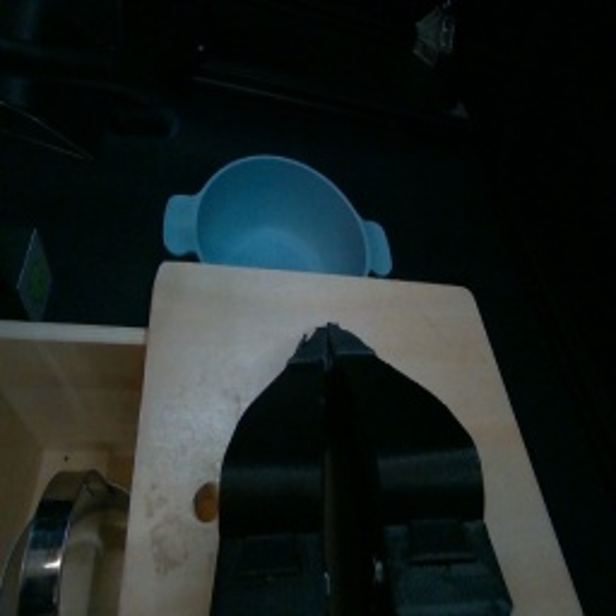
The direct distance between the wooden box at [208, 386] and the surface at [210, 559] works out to 3.9cm.
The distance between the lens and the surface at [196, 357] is 12.7cm.
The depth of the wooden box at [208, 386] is 12.3cm.
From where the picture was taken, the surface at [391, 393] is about 9.5cm away.
